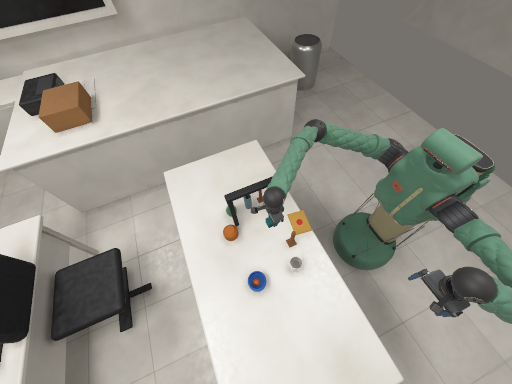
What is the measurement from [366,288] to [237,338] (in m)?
1.358

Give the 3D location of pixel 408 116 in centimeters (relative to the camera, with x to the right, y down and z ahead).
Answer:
(216.2, -107.1, 311.0)

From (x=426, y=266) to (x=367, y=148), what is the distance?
157.7cm

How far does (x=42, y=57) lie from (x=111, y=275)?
2884 mm

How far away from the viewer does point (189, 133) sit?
229.1 cm

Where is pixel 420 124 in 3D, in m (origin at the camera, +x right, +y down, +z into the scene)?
(2.261, -0.928, 3.015)

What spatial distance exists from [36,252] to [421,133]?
13.724 feet

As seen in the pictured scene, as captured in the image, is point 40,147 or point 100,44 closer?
point 40,147

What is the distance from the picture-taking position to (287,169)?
90.0 cm

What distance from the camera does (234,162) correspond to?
1824 mm

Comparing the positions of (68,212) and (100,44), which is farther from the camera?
(100,44)

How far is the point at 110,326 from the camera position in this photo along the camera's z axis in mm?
1925

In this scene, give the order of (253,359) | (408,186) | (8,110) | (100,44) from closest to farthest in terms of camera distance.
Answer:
(253,359) → (408,186) → (8,110) → (100,44)

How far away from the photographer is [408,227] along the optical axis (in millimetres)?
1637

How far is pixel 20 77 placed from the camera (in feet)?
8.324

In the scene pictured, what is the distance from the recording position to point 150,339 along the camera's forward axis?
185.8 centimetres

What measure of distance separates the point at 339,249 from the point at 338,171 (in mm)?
1024

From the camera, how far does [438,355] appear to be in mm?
1702

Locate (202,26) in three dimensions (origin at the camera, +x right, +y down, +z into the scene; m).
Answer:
(-0.744, -2.302, 3.051)

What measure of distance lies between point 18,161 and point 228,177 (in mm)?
1748

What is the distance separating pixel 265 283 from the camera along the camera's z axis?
4.175 feet

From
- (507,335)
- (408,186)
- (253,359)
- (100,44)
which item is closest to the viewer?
(253,359)
